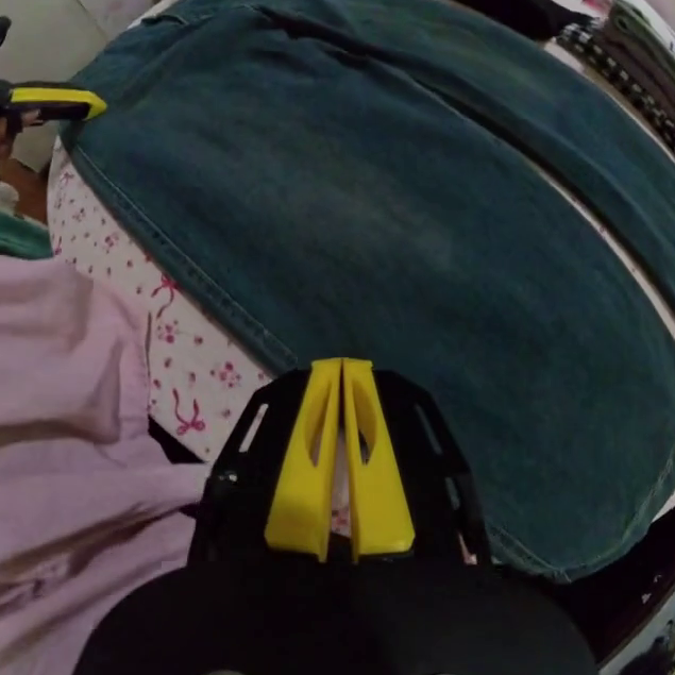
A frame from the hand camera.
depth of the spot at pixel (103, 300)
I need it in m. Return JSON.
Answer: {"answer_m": 0.214}
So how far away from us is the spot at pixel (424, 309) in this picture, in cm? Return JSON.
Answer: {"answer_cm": 20.1}
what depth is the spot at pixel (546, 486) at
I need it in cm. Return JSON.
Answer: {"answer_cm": 18.2}
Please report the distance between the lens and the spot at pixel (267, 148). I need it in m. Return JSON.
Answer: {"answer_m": 0.219}
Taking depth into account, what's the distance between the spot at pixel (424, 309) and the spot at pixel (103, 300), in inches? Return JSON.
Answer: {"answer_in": 10.5}
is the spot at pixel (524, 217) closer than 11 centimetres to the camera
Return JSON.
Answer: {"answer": false}
